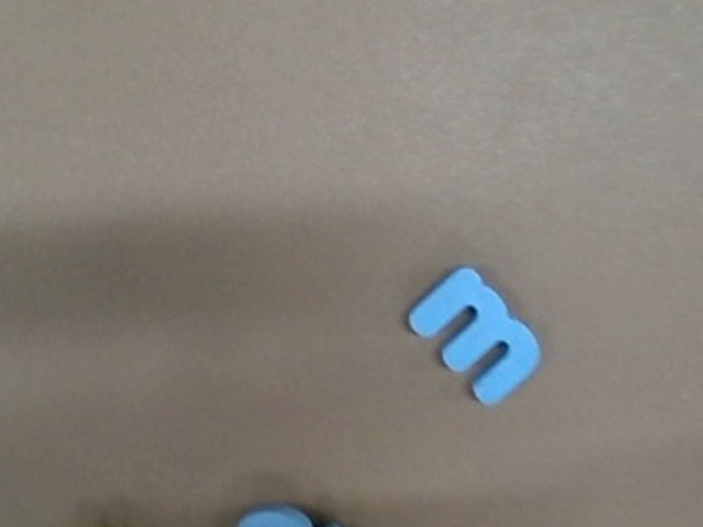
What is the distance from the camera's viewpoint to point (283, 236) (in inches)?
9.70

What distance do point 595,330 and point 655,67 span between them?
2.95 inches

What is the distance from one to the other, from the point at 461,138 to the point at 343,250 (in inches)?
1.77

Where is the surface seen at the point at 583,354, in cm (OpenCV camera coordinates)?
(6.9, 2.7, 24.8)

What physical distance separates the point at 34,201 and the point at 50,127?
0.067 feet

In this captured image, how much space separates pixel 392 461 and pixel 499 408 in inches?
1.40

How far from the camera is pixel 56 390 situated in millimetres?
251

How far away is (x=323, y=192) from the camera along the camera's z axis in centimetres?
24.5

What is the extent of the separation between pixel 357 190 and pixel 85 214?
0.07m

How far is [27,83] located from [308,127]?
7.5 cm

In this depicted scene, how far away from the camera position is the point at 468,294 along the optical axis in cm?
24.0

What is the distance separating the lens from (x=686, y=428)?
25.0 centimetres

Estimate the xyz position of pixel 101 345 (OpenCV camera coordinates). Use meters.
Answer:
(-0.071, 0.024, 0.250)

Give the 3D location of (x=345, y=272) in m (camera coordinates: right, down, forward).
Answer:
(-0.001, 0.003, 0.247)

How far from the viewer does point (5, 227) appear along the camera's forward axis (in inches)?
9.73

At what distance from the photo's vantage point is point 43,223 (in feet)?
0.81

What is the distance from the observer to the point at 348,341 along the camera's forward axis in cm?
24.9

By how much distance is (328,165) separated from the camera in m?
0.24
